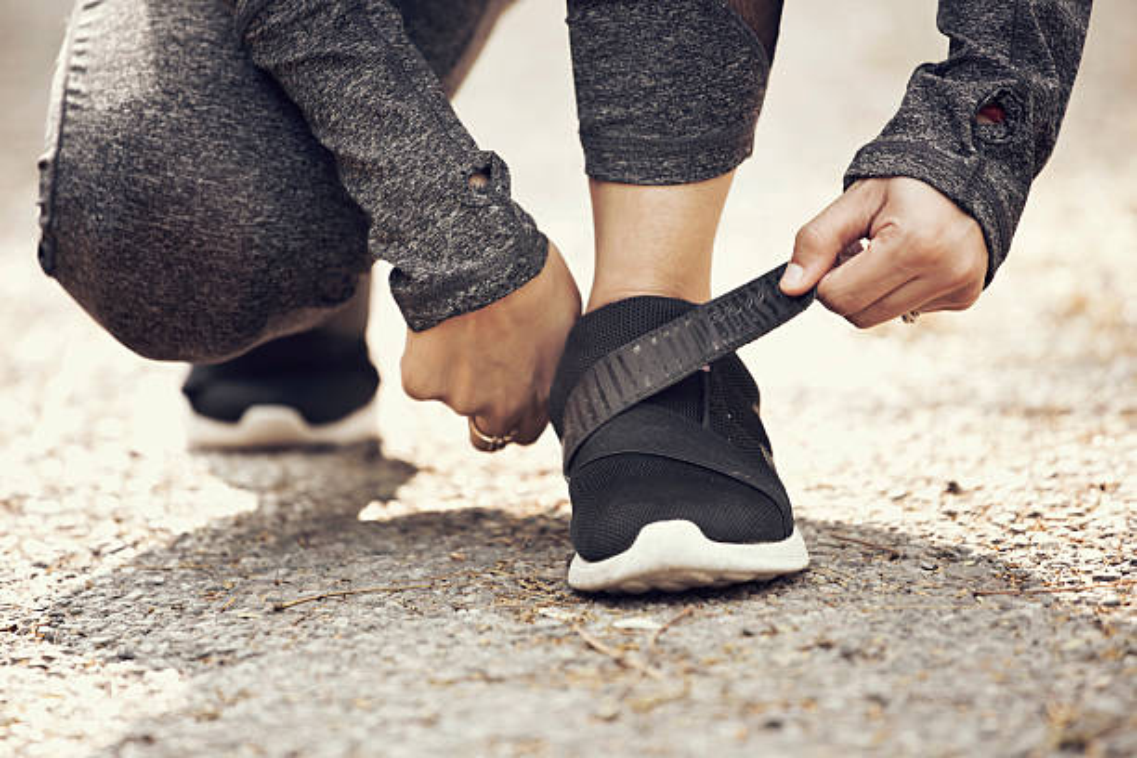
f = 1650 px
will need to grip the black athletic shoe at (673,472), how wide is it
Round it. Around 8 cm.
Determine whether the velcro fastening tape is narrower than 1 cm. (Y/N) N.
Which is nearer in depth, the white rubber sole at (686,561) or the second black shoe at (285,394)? The white rubber sole.
